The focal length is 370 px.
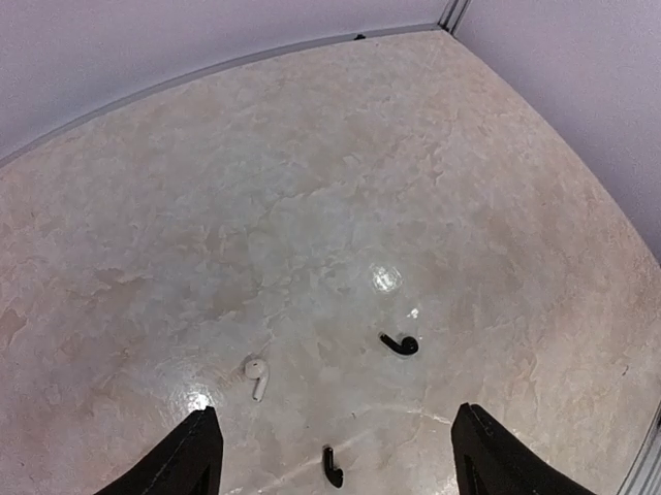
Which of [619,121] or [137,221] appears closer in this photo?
[137,221]

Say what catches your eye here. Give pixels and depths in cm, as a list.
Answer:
- white earbud (255, 376): 26.3 cm

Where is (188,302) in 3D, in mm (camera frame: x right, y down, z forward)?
(-116, 44, 278)

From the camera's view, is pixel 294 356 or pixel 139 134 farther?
pixel 139 134

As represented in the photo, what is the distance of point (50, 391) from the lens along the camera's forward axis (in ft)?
0.707

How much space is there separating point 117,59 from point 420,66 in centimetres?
43.0

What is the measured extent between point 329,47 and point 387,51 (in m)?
0.096

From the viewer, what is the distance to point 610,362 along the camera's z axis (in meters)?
0.335

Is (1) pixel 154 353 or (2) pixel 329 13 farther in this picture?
(2) pixel 329 13

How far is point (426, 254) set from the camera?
34.6 centimetres

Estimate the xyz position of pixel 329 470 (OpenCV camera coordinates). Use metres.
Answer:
(-0.001, 0.166, 0.238)

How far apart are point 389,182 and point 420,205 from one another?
0.041 meters

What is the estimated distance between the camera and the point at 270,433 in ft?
0.804

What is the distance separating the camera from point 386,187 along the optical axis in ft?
1.228

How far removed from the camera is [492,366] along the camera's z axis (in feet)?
1.002

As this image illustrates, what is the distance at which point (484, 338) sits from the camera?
0.317 metres

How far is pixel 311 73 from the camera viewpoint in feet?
1.444

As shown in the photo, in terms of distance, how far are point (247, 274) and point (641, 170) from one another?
0.659 m
